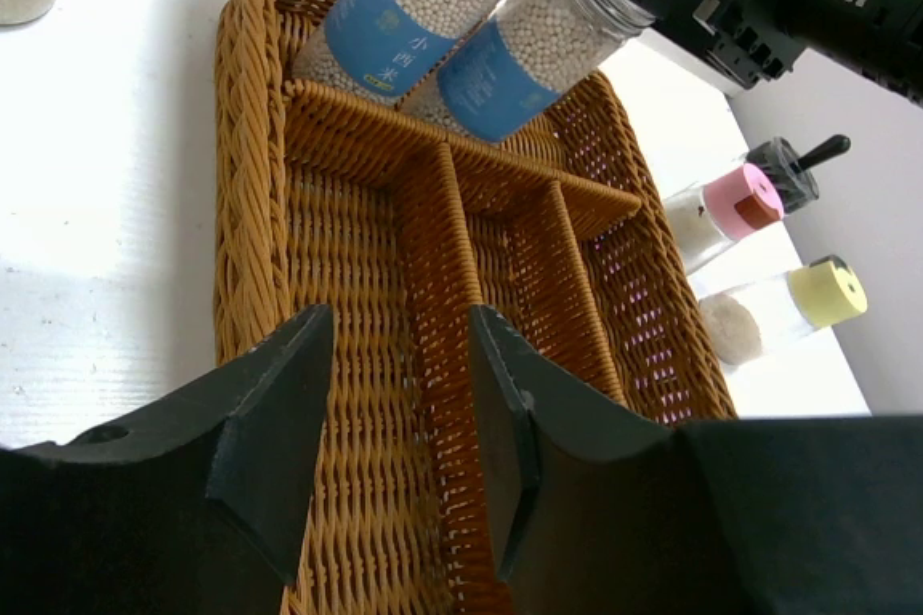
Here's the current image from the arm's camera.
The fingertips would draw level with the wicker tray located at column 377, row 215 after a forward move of 0.150 m.
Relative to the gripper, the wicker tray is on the left.
